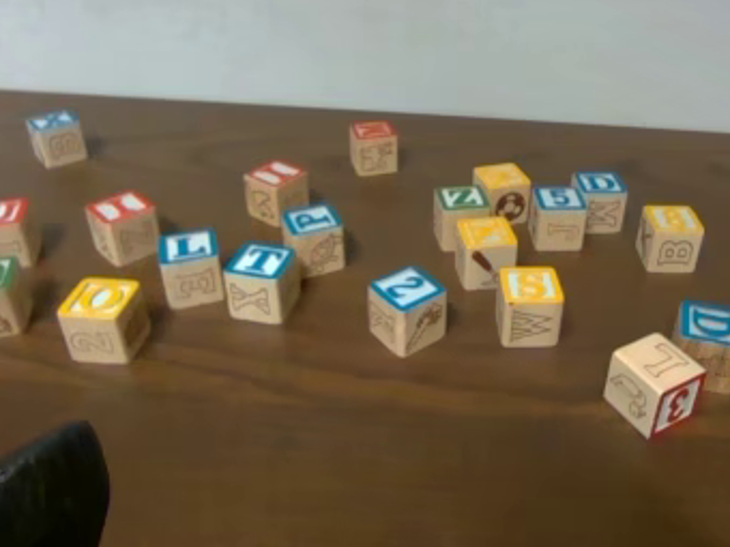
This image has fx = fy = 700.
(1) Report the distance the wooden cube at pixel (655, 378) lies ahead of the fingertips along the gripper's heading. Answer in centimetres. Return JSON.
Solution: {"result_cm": 17.8}
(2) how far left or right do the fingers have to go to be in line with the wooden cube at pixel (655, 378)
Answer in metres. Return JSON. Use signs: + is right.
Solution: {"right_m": 0.088}
